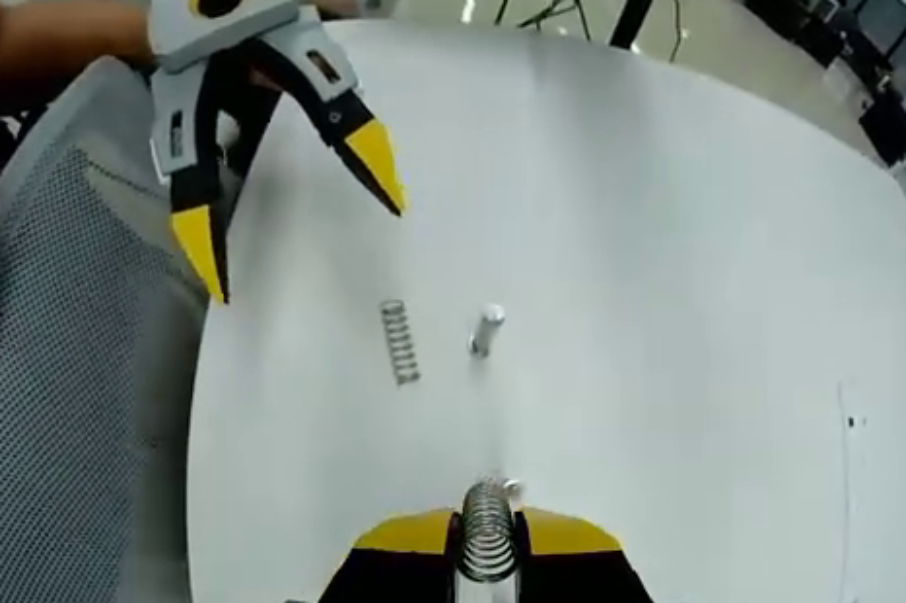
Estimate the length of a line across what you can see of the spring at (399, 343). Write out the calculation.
Real size ≈ 5.6 cm
Edge pixels: (390, 300), (408, 382)
Size in the image = √((408 − 390)² + (382 − 300)²) = 84 px
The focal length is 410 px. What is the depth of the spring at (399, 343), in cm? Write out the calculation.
Distance from the camera = focal length × real size ÷ size in the image = 410 × 5.6 ÷ 84 = 27.3 cm
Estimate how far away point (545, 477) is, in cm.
24.1
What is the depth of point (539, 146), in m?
0.334
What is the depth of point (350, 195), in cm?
29.5
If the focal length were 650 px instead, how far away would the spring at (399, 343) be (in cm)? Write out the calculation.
Distance from the camera = focal length × real size ÷ size in the image = 650 × 5.6 ÷ 84 = 43.3 cm
